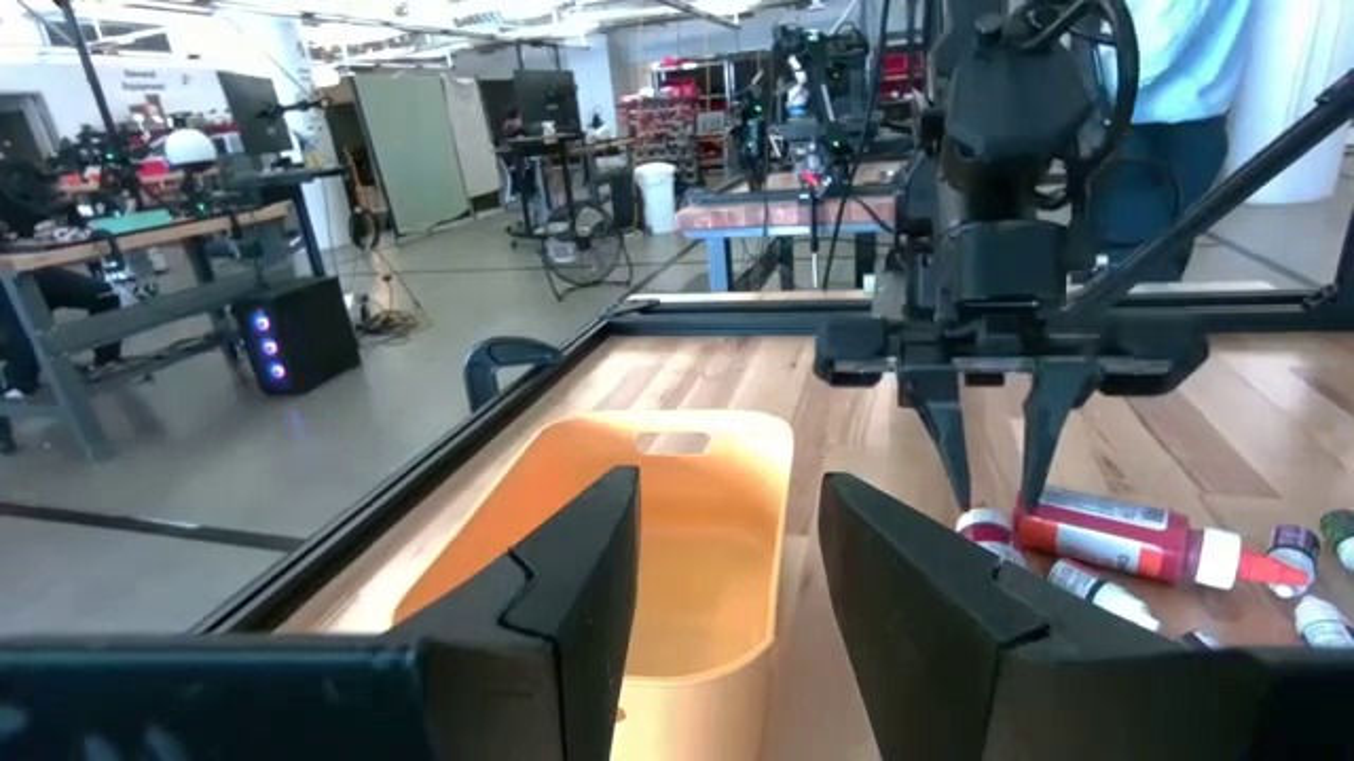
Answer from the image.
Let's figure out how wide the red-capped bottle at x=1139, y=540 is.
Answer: About 33 mm
